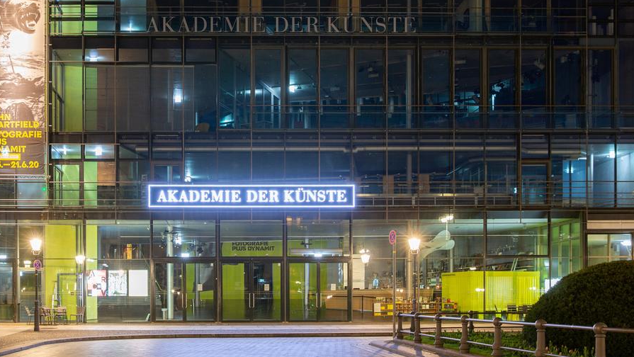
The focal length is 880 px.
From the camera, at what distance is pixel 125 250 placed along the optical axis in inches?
1455

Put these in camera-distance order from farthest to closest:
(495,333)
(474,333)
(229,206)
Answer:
(229,206) > (474,333) > (495,333)

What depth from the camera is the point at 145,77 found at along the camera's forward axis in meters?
36.9

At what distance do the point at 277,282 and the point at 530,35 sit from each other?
15115 millimetres

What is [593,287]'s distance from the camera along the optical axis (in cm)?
1772

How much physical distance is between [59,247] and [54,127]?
5157 millimetres

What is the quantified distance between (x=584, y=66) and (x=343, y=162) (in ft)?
36.5

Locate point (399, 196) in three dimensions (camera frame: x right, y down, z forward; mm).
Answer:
(3462, 762, 37417)

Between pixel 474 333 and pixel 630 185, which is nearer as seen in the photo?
pixel 474 333

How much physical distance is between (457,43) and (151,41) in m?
13.1

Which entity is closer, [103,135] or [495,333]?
[495,333]

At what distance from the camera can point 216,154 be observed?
3696 cm

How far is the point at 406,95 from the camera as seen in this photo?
124ft

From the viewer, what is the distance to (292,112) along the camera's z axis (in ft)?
123

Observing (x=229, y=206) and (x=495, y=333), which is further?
(x=229, y=206)

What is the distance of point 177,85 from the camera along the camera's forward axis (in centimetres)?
3698

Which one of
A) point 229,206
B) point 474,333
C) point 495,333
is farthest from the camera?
point 229,206

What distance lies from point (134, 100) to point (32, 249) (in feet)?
24.5

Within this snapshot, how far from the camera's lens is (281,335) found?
30.8m

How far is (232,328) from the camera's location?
33869mm

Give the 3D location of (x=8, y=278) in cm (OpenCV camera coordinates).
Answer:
(-1332, 430, 3721)

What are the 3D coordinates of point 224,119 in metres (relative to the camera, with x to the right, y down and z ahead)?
(-3.94, -2.51, 37.05)

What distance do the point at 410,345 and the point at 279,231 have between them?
1332cm
